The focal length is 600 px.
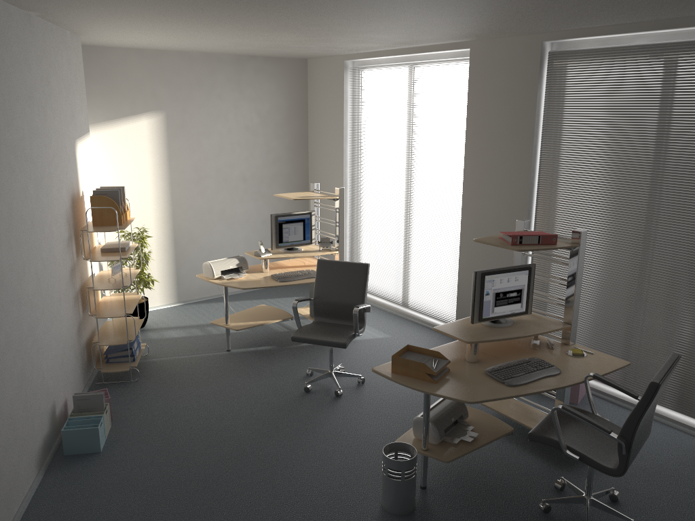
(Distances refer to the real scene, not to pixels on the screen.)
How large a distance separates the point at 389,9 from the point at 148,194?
161 inches

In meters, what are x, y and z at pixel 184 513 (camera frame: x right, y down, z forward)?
(-0.98, 1.52, 3.62)

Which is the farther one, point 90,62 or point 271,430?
point 90,62

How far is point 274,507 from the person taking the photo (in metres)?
3.67

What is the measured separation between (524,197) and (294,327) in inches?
112

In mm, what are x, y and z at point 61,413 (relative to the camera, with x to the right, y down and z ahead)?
(-2144, 1147, 4511)

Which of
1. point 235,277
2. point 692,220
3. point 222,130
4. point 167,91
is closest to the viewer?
point 692,220

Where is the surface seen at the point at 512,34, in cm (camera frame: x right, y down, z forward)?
(142, -194, 518)

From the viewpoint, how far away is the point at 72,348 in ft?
16.0

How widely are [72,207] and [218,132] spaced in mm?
2659

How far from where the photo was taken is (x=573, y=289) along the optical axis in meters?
4.22

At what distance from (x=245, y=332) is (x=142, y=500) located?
114 inches

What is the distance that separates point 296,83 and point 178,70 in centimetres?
158

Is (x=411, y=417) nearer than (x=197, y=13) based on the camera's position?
No

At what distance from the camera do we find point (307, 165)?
26.9 feet

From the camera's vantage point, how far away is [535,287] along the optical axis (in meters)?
5.58

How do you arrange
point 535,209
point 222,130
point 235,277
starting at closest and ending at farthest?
point 535,209 → point 235,277 → point 222,130

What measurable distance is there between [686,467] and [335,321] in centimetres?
288

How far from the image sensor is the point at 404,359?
12.4ft

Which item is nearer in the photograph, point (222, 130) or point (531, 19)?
point (531, 19)

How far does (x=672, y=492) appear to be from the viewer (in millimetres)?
3847

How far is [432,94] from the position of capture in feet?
21.1

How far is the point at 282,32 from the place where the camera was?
509cm
